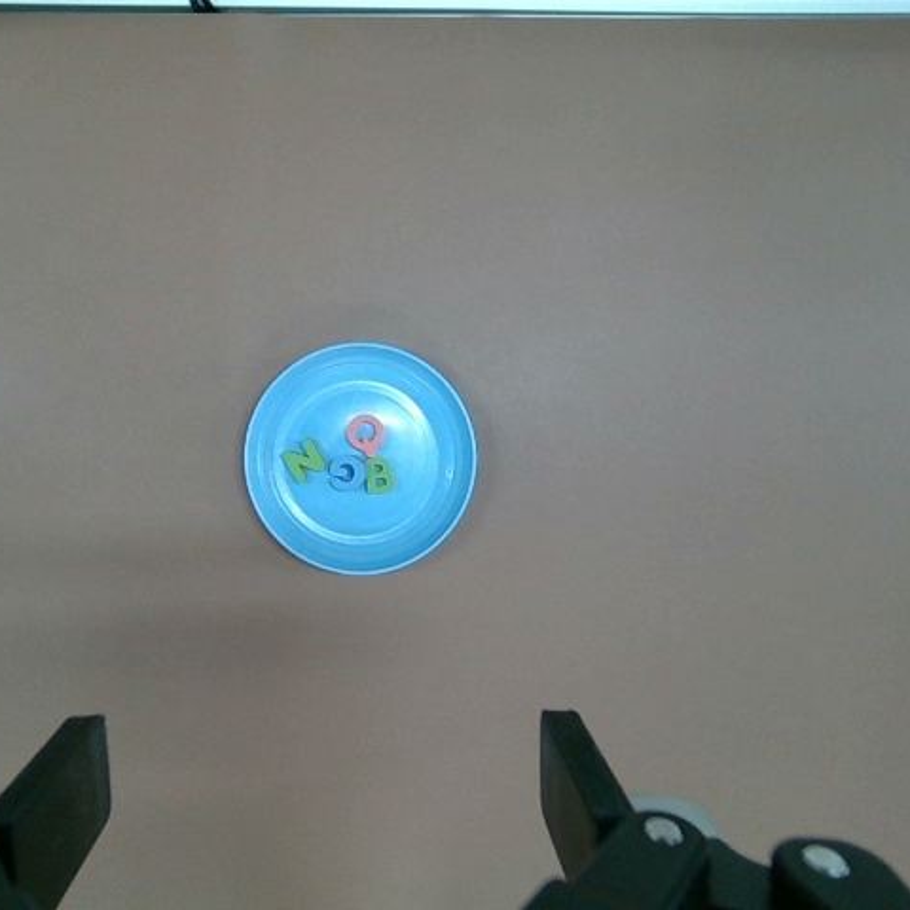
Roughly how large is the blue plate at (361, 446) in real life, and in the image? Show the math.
Real size ~ 19.7 cm
Edges: (360, 344), (360, 573)
Size in pixels = 573 - 344 = 229 px
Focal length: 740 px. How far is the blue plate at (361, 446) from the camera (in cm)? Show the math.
Depth = focal length * real size / size in pixels = 740 * 19.7 / 229 = 63.7 cm
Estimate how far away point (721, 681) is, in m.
0.656
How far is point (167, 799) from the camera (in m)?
0.656
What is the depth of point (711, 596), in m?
0.654
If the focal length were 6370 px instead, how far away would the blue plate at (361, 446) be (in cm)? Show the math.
Depth = focal length * real size / size in pixels = 6370 * 19.7 / 229 = 548.0 cm
